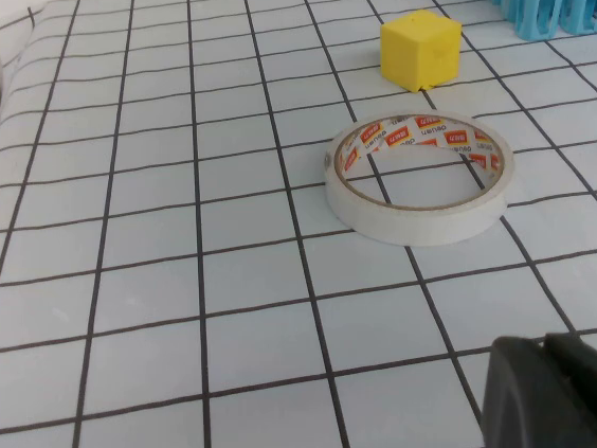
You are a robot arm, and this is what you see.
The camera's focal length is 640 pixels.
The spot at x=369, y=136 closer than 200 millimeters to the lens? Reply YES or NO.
NO
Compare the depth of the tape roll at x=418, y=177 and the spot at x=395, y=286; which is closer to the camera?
The spot at x=395, y=286
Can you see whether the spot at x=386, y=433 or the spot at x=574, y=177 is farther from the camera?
The spot at x=574, y=177
